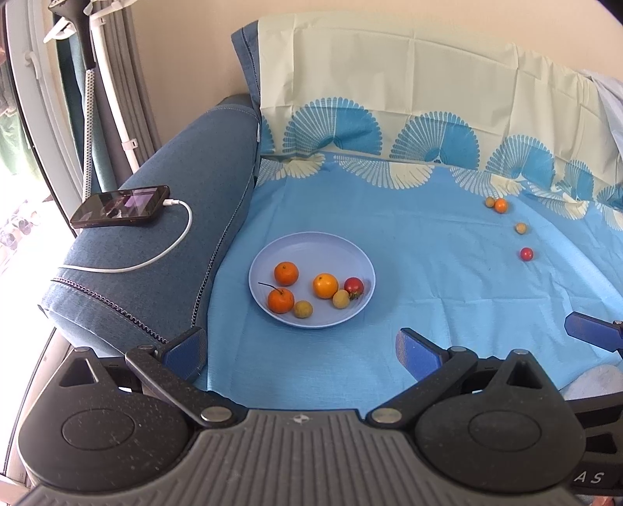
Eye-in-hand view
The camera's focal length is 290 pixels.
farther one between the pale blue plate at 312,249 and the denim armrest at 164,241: the pale blue plate
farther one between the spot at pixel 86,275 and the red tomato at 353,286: the red tomato at 353,286
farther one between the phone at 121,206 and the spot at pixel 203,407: the phone at 121,206
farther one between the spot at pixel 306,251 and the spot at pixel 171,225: the spot at pixel 306,251
